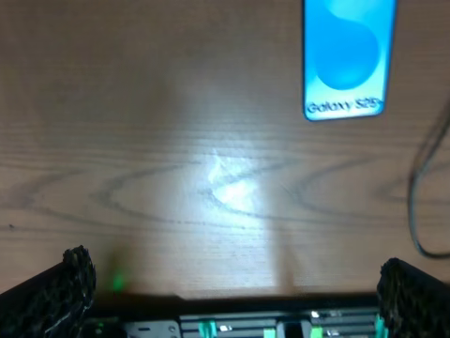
Measured from the fingertips in the gripper frame, the phone at (x=349, y=24) lies 94 millimeters to the right, 69 millimeters up and 205 millimeters forward.
